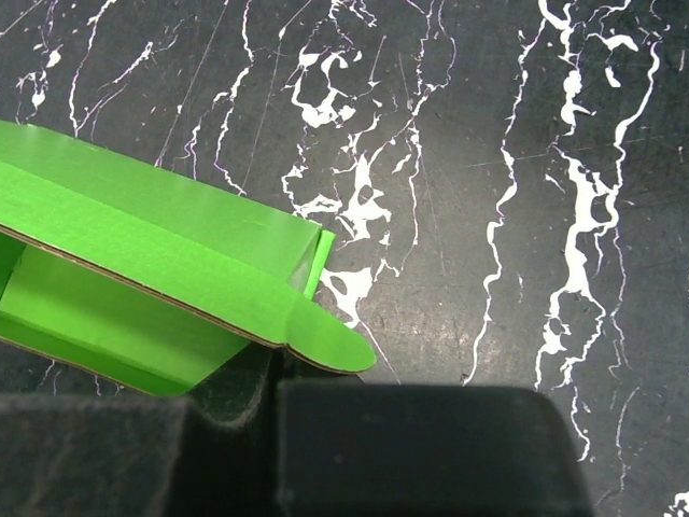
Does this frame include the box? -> yep
